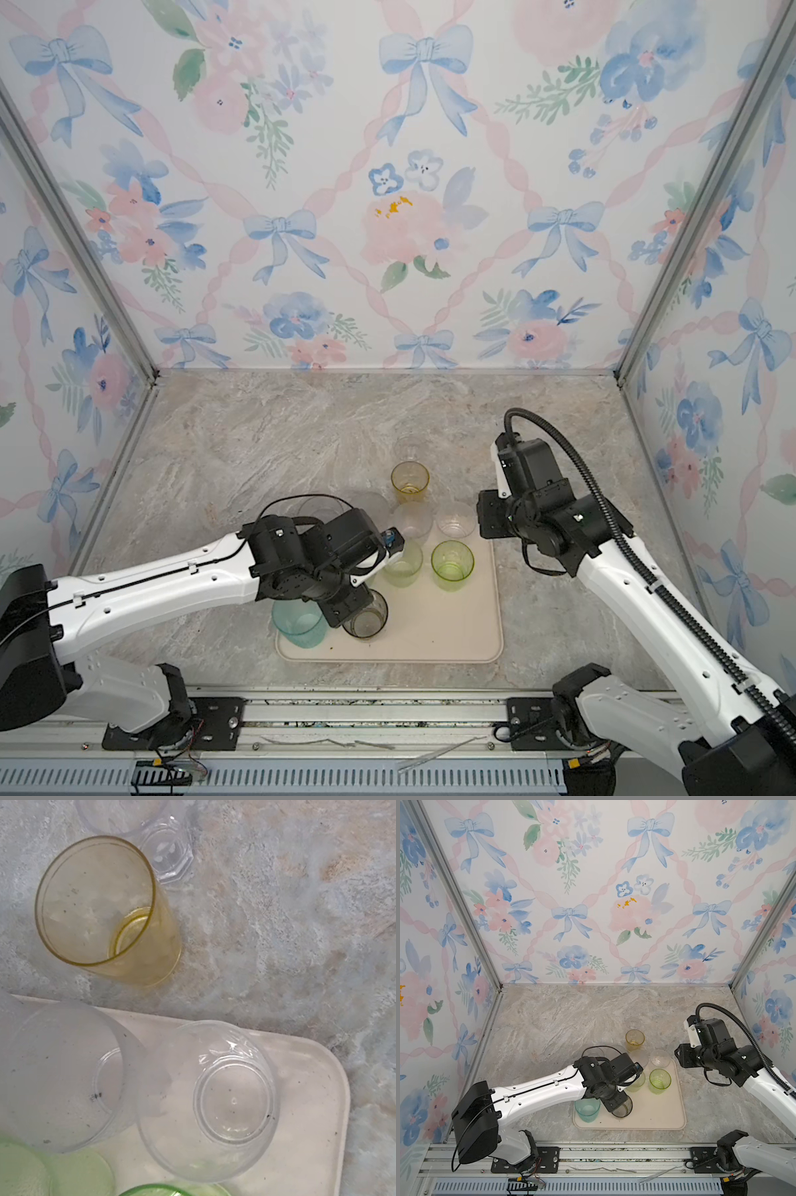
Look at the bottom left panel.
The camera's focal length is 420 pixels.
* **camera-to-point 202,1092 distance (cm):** 28
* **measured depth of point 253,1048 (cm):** 27
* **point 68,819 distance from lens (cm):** 37
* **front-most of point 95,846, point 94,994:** point 95,846
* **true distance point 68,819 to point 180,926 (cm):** 14
